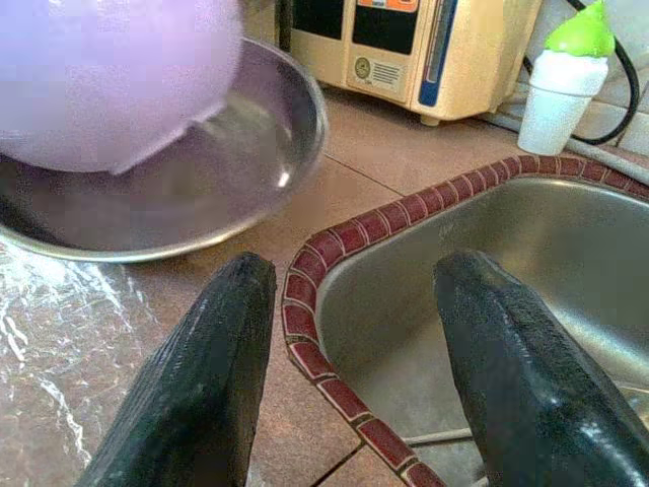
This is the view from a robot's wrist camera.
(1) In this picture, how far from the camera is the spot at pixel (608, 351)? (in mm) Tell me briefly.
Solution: Approximately 356 millimetres.
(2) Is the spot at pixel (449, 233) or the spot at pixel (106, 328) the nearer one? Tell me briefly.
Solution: The spot at pixel (106, 328).
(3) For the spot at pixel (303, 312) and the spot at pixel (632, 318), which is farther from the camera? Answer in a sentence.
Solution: I'd go with the spot at pixel (632, 318).
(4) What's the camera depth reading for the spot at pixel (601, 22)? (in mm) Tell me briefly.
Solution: Estimated at 312 millimetres.
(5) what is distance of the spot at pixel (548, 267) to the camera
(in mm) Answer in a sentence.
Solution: I'd say 374 millimetres.
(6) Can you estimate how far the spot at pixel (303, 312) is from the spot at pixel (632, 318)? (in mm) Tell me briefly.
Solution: Looks like 328 millimetres.
